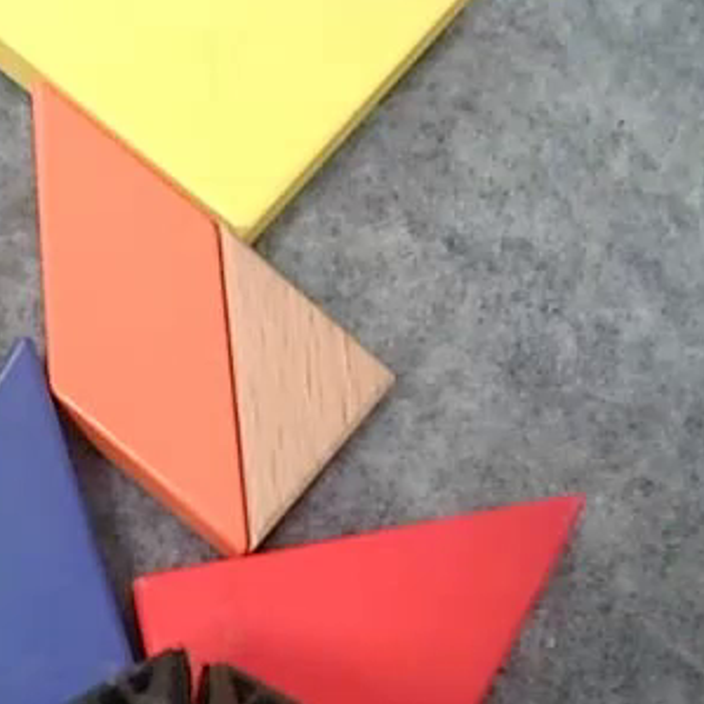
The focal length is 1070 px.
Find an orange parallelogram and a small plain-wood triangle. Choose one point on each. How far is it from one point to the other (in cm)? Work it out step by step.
Orange parallelogram: pixel (135, 330), depth ≈ 15.2 cm
Small plain-wood triangle: pixel (295, 384), depth ≈ 15.6 cm
Difference across the image ≈ 2.4 cm
Depth difference = 15.6 - 15.2 = 0.4 cm
Distance = √(difference across the image² + depth difference²) = √(2.4² + 0.4²) = 2.4 cm
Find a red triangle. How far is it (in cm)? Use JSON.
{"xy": [377, 613], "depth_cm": 14.9}
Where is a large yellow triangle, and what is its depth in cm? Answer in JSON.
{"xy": [203, 57], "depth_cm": 16.3}
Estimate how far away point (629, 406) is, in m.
0.171
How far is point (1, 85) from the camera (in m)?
0.165
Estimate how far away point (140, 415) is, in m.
0.150
